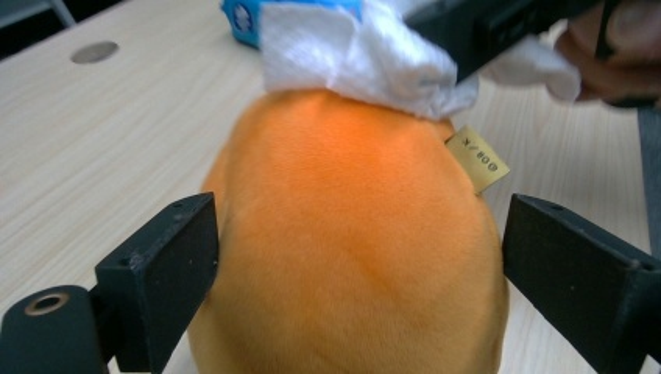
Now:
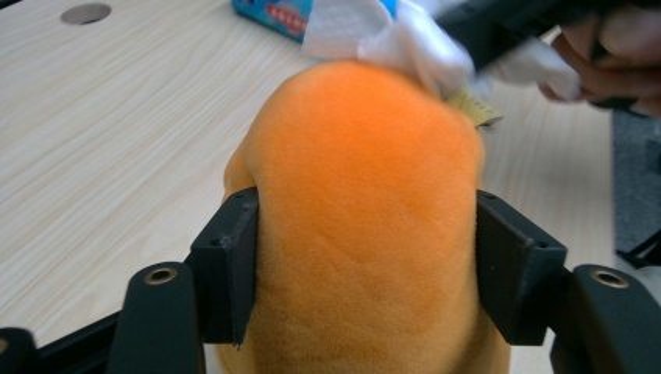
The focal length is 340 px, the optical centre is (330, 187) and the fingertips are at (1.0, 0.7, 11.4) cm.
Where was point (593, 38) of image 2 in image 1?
[599, 31]
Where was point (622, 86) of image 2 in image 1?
[639, 84]
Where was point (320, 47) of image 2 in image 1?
[282, 75]
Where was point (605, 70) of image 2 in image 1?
[617, 68]
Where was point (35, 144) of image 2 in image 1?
[35, 184]
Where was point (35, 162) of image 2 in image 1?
[34, 203]
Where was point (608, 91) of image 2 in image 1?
[623, 90]
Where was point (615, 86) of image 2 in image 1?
[630, 85]
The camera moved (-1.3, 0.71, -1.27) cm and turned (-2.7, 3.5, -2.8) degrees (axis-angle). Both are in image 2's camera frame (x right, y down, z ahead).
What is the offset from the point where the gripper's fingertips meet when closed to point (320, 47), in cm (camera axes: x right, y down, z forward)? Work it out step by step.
Match in image 1: (282, 75)
Lens distortion: small
Without the rotation = (282, 75) rotated by (2.7, -3.5, 2.8) degrees = (266, 53)
Disparity in x = 266 - 320 = -54 px
Pixels from centre = 266 - 330 = -64 px
Depth = (focal length × move right - pixels from centre × move ahead) / disparity = (340 × (-1.3) - (-64) × (-1.27)) / (-54) = (-442 - 81.28) / (-54) = -523.28 / (-54) = 9.7 cm
Right of the camera = (x - centre x) × depth / focal length = (320 - 330) × 9.7 / 340 = -0.3 cm
Down from the camera = (y - centre y) × depth / focal length = (47 - 187) × 9.7 / 340 = -4.0 cm
Offset = (right, down, depth) - fingertips = (-0.3, -4.0, 9.7) - (1.0, 0.7, 11.4) = (-1.3, -4.7, -1.7) cm
Is that point where the fingertips would close? no
